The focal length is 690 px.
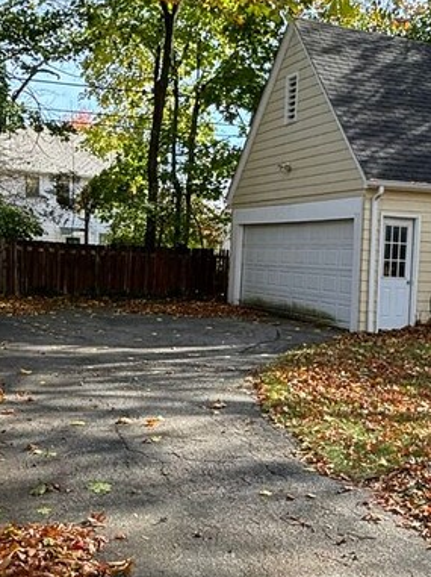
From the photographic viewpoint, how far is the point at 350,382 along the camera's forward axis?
26.1 feet

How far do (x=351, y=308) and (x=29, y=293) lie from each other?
875cm

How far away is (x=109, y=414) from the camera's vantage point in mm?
6402

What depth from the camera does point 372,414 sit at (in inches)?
259

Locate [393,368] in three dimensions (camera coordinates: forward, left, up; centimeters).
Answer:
(881, -230, -105)

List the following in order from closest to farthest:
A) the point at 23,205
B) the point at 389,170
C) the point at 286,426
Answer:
the point at 286,426
the point at 389,170
the point at 23,205

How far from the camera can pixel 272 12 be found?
6540mm

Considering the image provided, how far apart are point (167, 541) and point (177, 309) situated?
12431 mm

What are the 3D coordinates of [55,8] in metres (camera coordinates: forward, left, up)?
(17.59, 3.98, 6.91)

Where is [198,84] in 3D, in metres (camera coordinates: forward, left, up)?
(22.23, 0.52, 6.42)

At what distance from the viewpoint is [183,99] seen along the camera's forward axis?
77.5ft

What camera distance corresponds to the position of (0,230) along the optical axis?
1759 cm

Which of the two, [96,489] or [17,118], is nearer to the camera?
[96,489]

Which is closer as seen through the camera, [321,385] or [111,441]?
[111,441]

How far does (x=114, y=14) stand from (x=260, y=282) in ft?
31.4

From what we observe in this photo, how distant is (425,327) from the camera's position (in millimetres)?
12301

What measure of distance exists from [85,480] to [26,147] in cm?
3347

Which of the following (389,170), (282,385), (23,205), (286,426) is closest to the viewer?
(286,426)

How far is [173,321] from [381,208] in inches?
183

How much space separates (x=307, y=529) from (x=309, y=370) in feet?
15.5

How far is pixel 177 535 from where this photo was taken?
386 centimetres

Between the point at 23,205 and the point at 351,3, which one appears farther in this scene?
the point at 23,205

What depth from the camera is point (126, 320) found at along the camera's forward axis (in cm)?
1393
